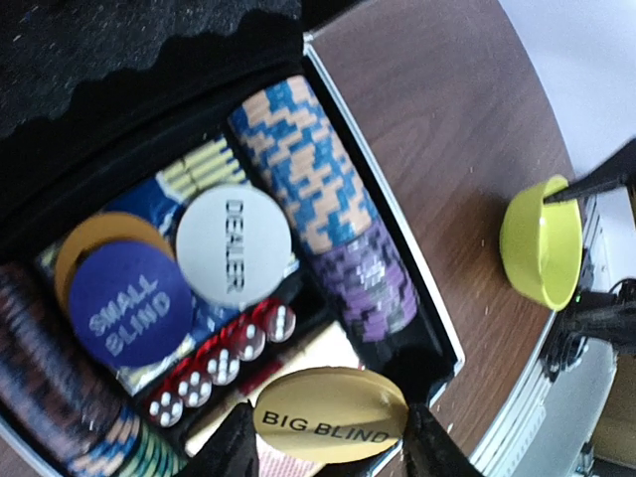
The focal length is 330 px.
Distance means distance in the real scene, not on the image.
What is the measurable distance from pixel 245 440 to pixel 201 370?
5.8 centimetres

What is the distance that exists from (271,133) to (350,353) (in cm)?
10.7

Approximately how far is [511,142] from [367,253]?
0.244 metres

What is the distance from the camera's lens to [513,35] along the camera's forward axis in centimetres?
30.9

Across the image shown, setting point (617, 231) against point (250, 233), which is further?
point (617, 231)

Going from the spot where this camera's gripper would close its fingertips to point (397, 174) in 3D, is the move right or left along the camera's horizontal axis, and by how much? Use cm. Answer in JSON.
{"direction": "right", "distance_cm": 4.4}

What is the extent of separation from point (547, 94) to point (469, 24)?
201mm

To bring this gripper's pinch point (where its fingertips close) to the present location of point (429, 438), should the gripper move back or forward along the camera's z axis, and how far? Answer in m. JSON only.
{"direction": "back", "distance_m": 0.022}

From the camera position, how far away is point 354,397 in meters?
0.084

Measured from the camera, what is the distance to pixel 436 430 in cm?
7.4

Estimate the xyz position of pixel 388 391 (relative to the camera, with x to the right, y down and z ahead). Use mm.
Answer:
(17, 38, 84)

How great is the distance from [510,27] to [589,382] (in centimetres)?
61.8

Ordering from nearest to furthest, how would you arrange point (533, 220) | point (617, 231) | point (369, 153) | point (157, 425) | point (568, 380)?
point (157, 425) < point (369, 153) < point (533, 220) < point (568, 380) < point (617, 231)

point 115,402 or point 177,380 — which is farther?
point 177,380

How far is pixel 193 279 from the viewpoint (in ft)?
0.385

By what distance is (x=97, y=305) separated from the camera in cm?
9.6

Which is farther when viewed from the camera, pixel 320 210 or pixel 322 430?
pixel 320 210

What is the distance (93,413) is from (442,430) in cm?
11.4

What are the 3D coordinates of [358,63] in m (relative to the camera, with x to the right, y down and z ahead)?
(0.020, -0.118, 0.191)

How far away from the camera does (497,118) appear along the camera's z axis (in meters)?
0.272

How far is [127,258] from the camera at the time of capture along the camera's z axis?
102mm

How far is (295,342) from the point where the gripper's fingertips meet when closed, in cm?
5.9

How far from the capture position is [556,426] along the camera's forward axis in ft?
1.261

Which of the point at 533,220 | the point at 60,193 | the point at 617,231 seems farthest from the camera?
the point at 617,231

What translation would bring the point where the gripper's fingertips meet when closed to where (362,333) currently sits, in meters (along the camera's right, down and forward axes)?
(0.016, -0.012, 0.063)

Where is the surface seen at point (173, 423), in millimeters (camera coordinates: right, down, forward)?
(-66, 75, 120)

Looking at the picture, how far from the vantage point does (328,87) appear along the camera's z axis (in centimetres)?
14.3
